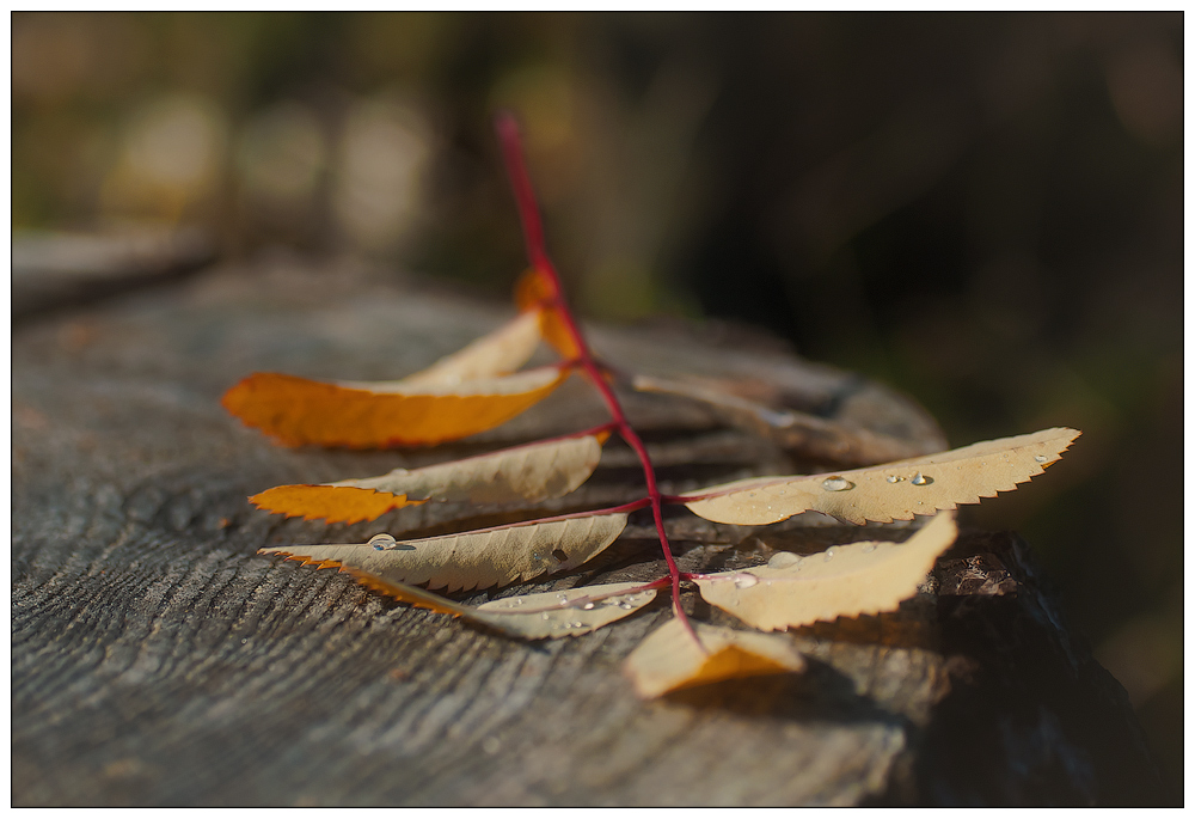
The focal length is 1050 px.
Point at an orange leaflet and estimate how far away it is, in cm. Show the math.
Position in the image: (447, 481)
Endpoints: (257, 506), (598, 459)
Size in the image = sqrt((598 - 257)^2 + (506 - 459)^2) = 344 px
Real size: about 4.1 cm
Depth = focal length * real size / size in the image = 1050 * 4.1 / 344 = 12.5 cm
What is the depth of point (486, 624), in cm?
11.2
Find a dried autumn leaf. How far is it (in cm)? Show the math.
Position in the image: (890, 486)
Endpoints: (693, 511), (1077, 435)
Size in the image = sqrt((1077 - 693)^2 + (511 - 435)^2) = 391 px
Real size: about 4.4 cm
Depth = focal length * real size / size in the image = 1050 * 4.4 / 391 = 11.8 cm
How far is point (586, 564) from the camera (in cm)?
12.4
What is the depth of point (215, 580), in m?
0.124
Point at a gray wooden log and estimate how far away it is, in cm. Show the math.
Position in the image: (447, 691)
Endpoints: (12, 507), (1133, 725)
Size in the image = sqrt((1133 - 12)^2 + (725 - 507)^2) = 1142 px
Real size: about 12.0 cm
Depth = focal length * real size / size in the image = 1050 * 12.0 / 1142 = 11.0 cm
